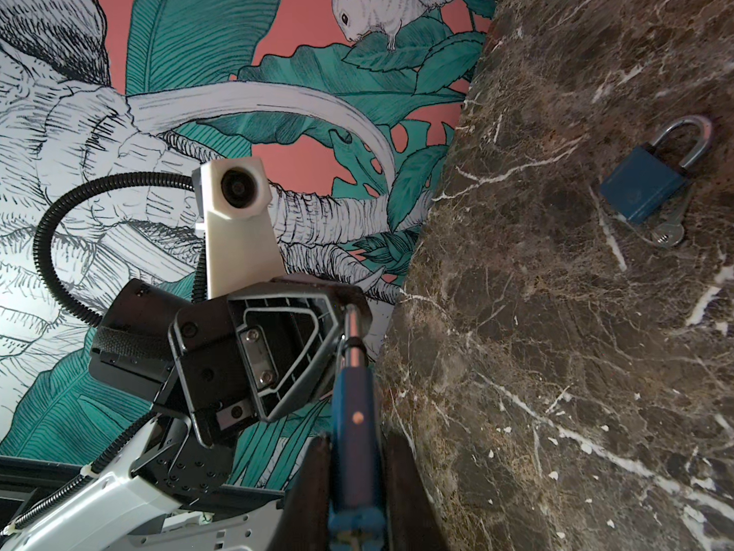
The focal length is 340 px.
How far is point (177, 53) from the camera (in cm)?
53.1
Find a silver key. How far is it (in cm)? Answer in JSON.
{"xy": [667, 234], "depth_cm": 23.5}
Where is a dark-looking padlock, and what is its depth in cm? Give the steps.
Pixel: (643, 181)
Edges: (647, 148), (681, 186)
Apparent span = √((681 - 647)² + (186 - 148)²) = 51 px
Real span ≈ 3.5 cm
Depth = focal length · real span / apparent span = 340 · 3.5 / 51 = 23.3 cm
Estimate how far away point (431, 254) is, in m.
0.548
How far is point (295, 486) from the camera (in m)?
0.070
